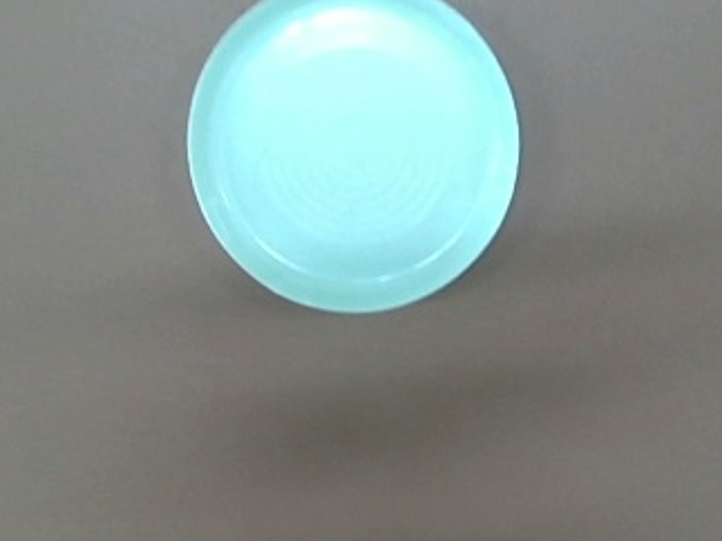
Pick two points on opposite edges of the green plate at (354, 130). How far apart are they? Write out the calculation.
Physical size ~ 18.4 cm
Edges: (188, 144), (517, 144)
Size in the image = 517 - 188 = 329 px
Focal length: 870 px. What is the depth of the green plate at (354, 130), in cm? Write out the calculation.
Distance from the camera = focal length * physical size / size in the image = 870 * 18.4 / 329 = 48.7 cm
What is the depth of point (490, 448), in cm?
54.5
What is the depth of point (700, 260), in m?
0.51
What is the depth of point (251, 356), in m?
0.53
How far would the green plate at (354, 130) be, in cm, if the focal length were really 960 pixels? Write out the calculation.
Distance from the camera = focal length * physical size / size in the image = 960 * 18.4 / 329 = 53.7 cm
